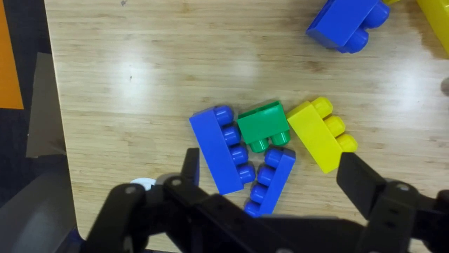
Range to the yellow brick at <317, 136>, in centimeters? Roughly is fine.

About 34 centimeters.

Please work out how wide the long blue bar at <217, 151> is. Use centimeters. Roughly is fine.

About 6 centimeters.

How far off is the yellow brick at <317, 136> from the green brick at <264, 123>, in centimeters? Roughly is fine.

About 7 centimeters.

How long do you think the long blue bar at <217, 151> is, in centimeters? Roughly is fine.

About 12 centimeters.

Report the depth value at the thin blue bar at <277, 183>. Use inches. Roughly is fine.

About 14 inches.

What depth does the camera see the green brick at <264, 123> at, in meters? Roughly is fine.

About 0.34 meters.

